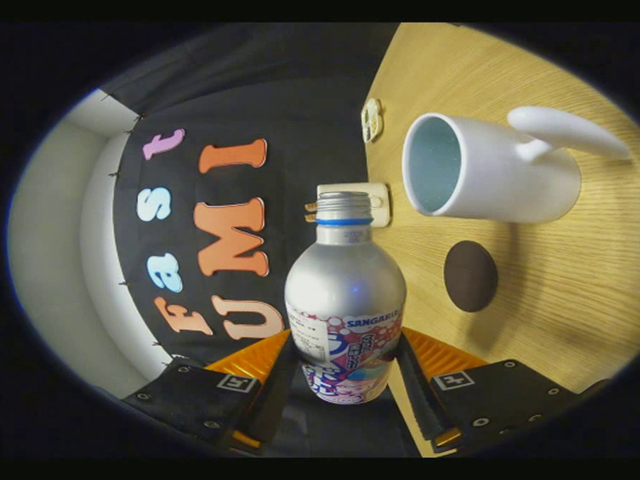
How far does the camera sit from the cream-coloured socket block at pixel (380, 201)?
a) 33 cm
b) 49 cm
c) 23 cm
d) 15 cm
b
Do you think the spot at (361, 93) or the dark brown round coaster at pixel (470, 276) is closer to the camera?
a) the dark brown round coaster at pixel (470, 276)
b) the spot at (361, 93)
a
Identify the one closer to the camera: the spot at (429, 171) or the spot at (229, 222).
a) the spot at (229, 222)
b) the spot at (429, 171)
b
Is the spot at (165, 274) farther from the camera than the spot at (518, 282), or is it the other way around?
a) the spot at (165, 274)
b) the spot at (518, 282)
a
I need the actual distance from the cream-coloured socket block at pixel (380, 201) to the dark brown round coaster at pixel (470, 276), not the on-screen one.
a) 31 cm
b) 14 cm
a
